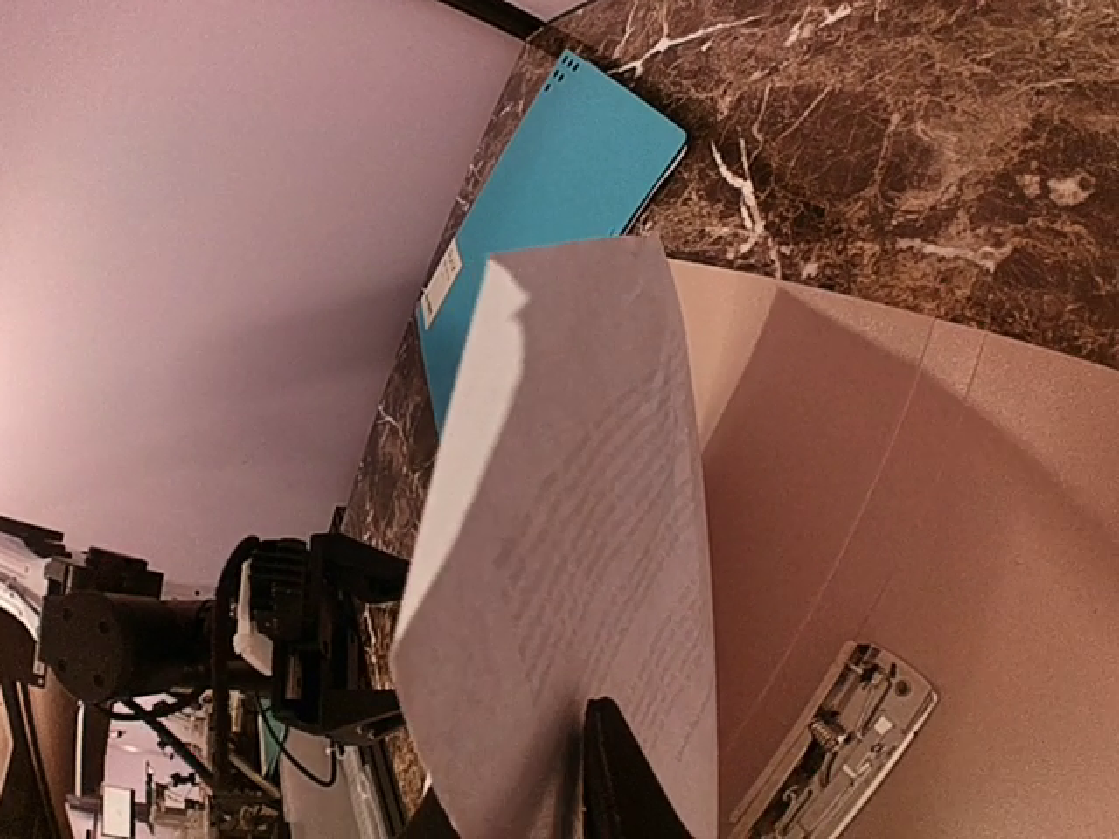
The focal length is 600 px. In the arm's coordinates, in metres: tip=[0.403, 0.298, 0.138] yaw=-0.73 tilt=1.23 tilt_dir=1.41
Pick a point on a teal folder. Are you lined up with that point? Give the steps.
Teal folder: pixel (588, 156)
Going straight down, the gripper lands at: (877, 686)
Error right in the picture ≈ -0.113 m
Error up in the picture ≈ 0.345 m
Picture right, in the arm's axes = (cos(yaw), sin(yaw)) = (cos(-0.73), sin(-0.73)) = (0.745, -0.667)
Picture up, in the arm's axes = (-sin(yaw), cos(yaw)) = (0.667, 0.745)
Move = error right * picture right + error up * picture up = -0.113 * (0.745, -0.667) + 0.345 * (0.667, 0.745) = (0.146, 0.332) m
New position = tip + move = (0.403, 0.298) + (0.146, 0.332) = (0.549, 0.630) m
Length of the move = sqrt(0.146^2 + 0.332^2) = 0.363 m
Lined up (within 0.02 m)? 0.363 >= 0.02, so no
